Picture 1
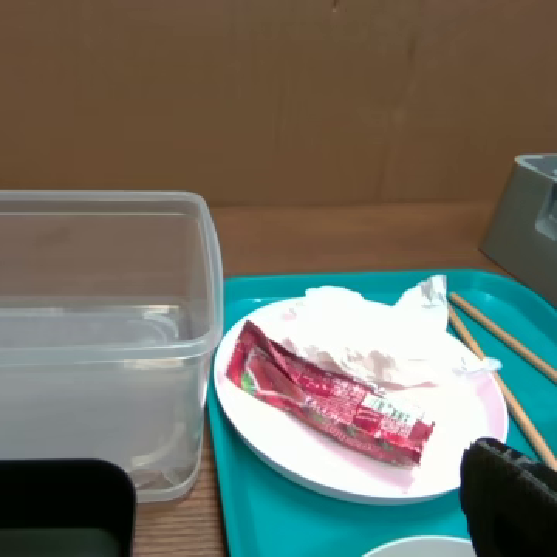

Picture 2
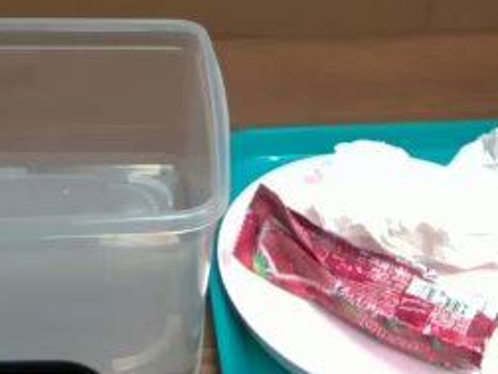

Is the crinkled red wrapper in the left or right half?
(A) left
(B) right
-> B
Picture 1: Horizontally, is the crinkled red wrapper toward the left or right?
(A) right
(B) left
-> A
